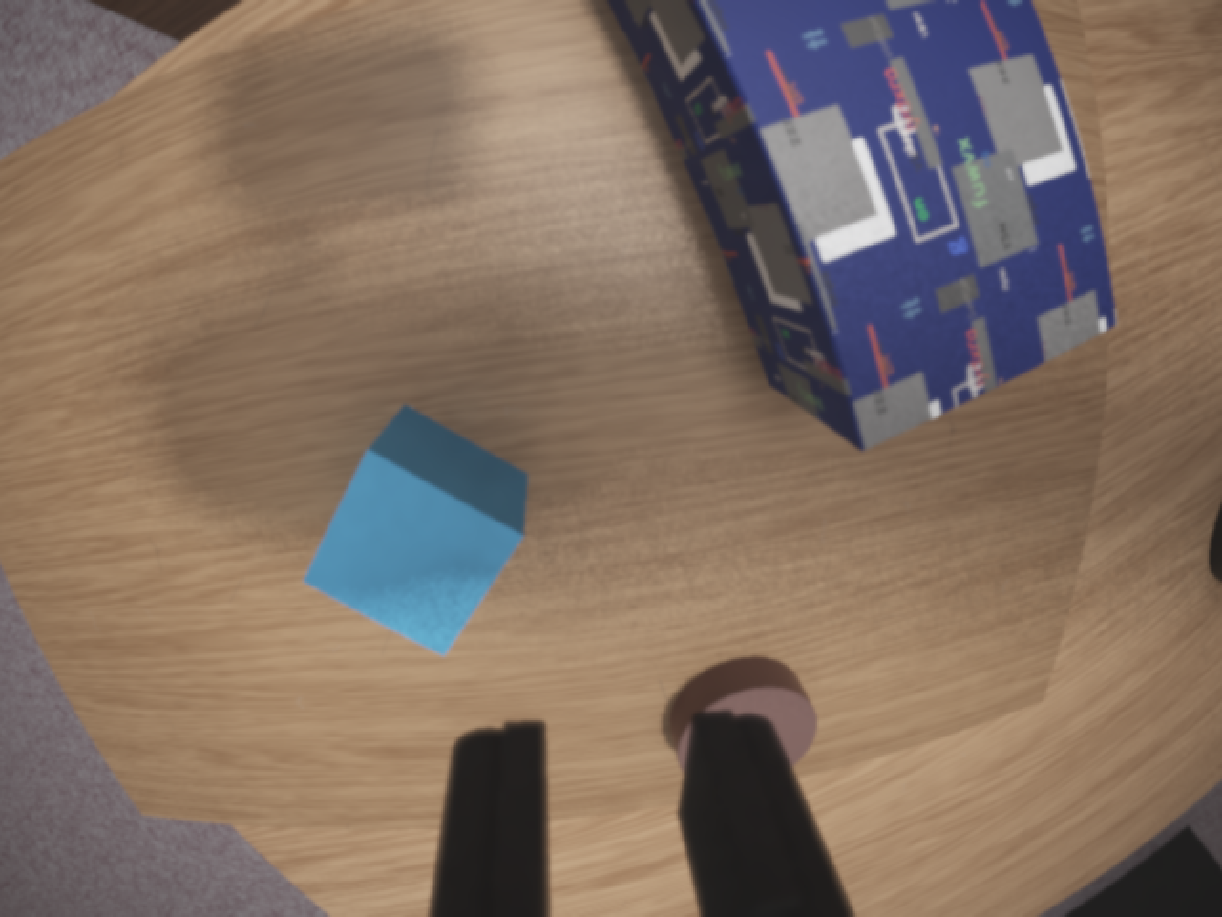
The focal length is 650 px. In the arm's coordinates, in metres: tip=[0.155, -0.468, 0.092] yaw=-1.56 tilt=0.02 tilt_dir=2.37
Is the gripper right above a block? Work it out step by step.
Block: at (422, 530)
Where the gripper would land: (576, 462)
Error right in the picture ~ -0.043 m
Error up in the picture ~ -0.002 m
Picture right, in the arm's axes = (cos(yaw), sin(yaw)) = (cos(-1.56), sin(-1.56)) = (0.011, -1.000)
Picture up, in the arm's axes = (-sin(yaw), cos(yaw)) = (1.000, 0.011)
Move = error right * picture right + error up * picture up = -0.043 * (0.011, -1.000) + (-0.002) * (1.000, 0.011) = (-0.002, 0.043) m
New position = tip + move = (0.155, -0.468) + (-0.002, 0.043) = (0.153, -0.425) m
Distance to move = sqrt((-0.002)**2 + 0.043**2) = 0.043 m
Lined up (within 0.02 m)? 0.043 >= 0.02, so no
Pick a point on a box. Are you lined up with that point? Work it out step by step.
Box: at (884, 193)
Where the gripper would land: (576, 462)
Error right in the picture ~ 0.066 m
Error up in the picture ~ 0.086 m
Picture right, in the arm's axes = (cos(yaw), sin(yaw)) = (cos(-1.56), sin(-1.56)) = (0.011, -1.000)
Picture up, in the arm's axes = (-sin(yaw), cos(yaw)) = (1.000, 0.011)
Move = error right * picture right + error up * picture up = 0.066 * (0.011, -1.000) + 0.086 * (1.000, 0.011) = (0.087, -0.065) m
New position = tip + move = (0.155, -0.468) + (0.087, -0.065) = (0.242, -0.533) m
Distance to move = sqrt(0.087**2 + (-0.065)**2) = 0.109 m
Lined up (within 0.02 m)? 0.109 >= 0.02, so no
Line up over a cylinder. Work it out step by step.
Cylinder: at (749, 694)
Where the gripper would land: (576, 462)
Error right in the picture ~ 0.065 m
Error up in the picture ~ -0.087 m
Picture right, in the arm's axes = (cos(yaw), sin(yaw)) = (cos(-1.56), sin(-1.56)) = (0.011, -1.000)
Picture up, in the arm's axes = (-sin(yaw), cos(yaw)) = (1.000, 0.011)
Move = error right * picture right + error up * picture up = 0.065 * (0.011, -1.000) + (-0.087) * (1.000, 0.011) = (-0.086, -0.066) m
New position = tip + move = (0.155, -0.468) + (-0.086, -0.066) = (0.069, -0.534) m
Distance to move = sqrt((-0.086)**2 + (-0.066)**2) = 0.108 m
Already lined up (within 0.02 m)? 0.108 >= 0.02, so no
